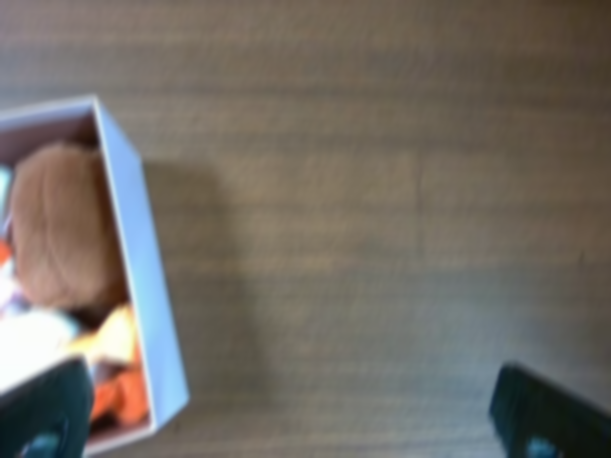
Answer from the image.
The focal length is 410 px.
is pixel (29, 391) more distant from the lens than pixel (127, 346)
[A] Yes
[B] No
[B]
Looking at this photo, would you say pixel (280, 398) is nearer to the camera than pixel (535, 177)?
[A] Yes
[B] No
[A]
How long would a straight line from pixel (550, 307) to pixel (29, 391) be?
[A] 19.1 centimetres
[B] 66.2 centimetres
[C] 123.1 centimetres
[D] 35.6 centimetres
[D]
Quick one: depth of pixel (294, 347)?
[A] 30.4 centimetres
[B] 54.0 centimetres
[A]
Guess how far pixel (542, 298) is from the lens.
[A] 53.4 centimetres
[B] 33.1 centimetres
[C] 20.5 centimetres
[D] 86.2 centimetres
[B]
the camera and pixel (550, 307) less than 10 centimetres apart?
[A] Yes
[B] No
[B]
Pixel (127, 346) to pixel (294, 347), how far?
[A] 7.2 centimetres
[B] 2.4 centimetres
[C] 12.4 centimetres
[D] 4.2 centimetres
[C]
